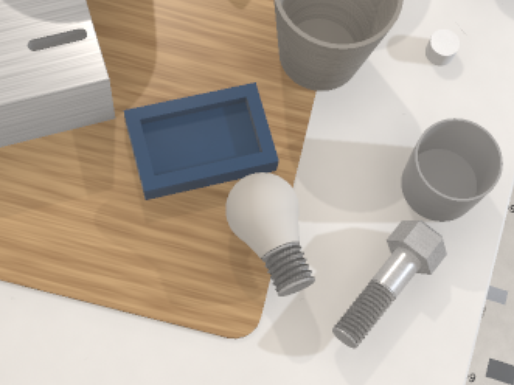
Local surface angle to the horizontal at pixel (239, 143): 0 deg
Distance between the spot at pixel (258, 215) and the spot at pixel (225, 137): 7.6 cm
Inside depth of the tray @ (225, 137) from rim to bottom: 0.8 cm
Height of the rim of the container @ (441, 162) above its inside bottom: 4.1 cm
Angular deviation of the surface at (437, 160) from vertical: 90 deg
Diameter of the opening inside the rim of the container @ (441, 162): 5.3 cm
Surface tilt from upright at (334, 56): 9 deg
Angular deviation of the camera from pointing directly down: 21 deg
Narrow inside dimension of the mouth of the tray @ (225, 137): 4.0 cm
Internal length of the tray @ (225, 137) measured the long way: 7.2 cm
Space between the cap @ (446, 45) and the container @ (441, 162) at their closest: 6.2 cm
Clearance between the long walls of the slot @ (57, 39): 0.8 cm
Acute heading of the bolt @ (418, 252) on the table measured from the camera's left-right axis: 51 deg
